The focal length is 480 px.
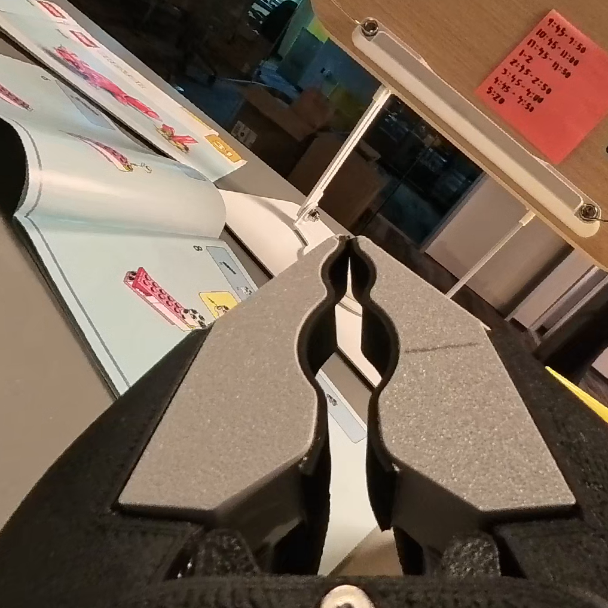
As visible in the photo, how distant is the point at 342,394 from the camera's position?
0.28 m

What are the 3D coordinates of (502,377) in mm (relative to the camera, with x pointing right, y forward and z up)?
(36, 82, -13)

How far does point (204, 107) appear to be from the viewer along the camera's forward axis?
3.22 meters

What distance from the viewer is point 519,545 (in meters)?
0.06

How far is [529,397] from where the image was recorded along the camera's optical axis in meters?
0.08

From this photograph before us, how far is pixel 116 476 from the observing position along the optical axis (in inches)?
2.88

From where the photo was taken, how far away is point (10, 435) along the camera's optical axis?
0.515ft

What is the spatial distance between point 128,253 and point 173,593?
22.2cm

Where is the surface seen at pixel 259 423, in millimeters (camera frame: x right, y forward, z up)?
(-6, 79, -19)

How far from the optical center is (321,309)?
0.10 m

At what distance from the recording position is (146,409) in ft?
0.27

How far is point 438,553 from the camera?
0.07 meters

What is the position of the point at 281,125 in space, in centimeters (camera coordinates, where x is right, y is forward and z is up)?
(-10.4, 281.7, 105.5)
